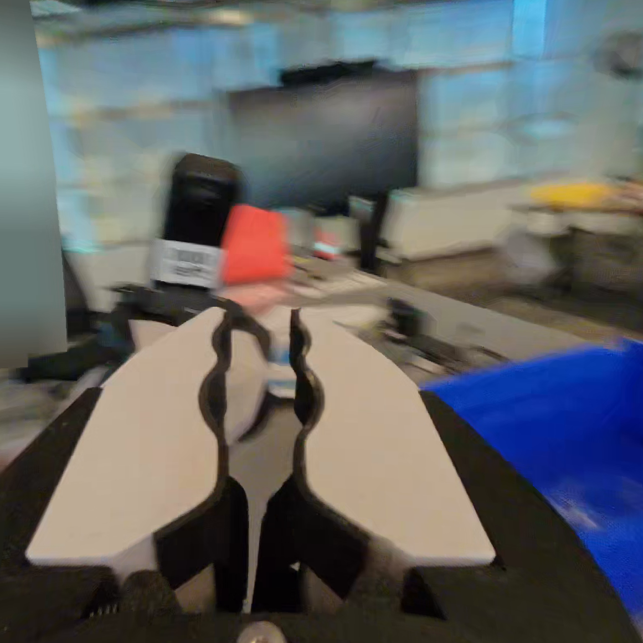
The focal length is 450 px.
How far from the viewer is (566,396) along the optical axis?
20.22 inches

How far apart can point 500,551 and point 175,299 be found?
0.22m

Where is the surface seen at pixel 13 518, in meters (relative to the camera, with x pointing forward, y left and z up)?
(0.060, 0.047, -0.030)

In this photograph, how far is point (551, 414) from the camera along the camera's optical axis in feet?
1.68

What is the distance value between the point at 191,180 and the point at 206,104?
5.19m

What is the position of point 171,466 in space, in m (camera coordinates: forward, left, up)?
(0.073, 0.026, -0.025)

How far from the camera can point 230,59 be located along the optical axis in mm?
4737

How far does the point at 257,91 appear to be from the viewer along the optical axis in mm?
3495

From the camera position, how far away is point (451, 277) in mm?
4724

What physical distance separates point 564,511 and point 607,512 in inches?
1.27

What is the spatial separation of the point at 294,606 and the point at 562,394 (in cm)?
35.7

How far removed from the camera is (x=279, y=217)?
191.7 centimetres

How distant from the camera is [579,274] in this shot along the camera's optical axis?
4231mm

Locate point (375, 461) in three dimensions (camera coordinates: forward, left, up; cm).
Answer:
(7.9, -0.9, -2.5)

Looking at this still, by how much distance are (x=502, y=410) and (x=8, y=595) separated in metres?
0.49

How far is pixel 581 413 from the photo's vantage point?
0.52m

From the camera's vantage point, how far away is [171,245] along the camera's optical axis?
26.3 cm
